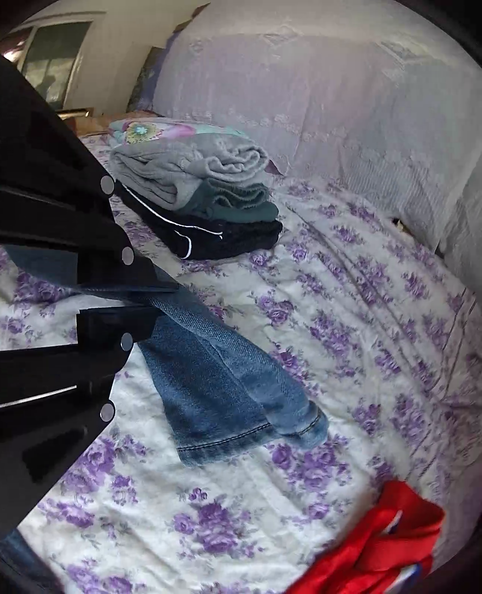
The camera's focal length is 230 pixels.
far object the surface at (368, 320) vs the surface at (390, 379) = surface at (368, 320)
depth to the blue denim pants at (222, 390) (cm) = 14.0
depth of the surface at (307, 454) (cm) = 13.8
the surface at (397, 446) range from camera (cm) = 15.4
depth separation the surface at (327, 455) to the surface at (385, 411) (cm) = 4.7
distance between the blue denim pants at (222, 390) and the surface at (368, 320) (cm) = 24.9
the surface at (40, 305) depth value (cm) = 15.3
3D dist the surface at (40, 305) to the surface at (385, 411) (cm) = 36.9
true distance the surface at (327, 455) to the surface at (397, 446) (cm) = 10.7
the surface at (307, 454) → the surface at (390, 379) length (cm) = 16.5
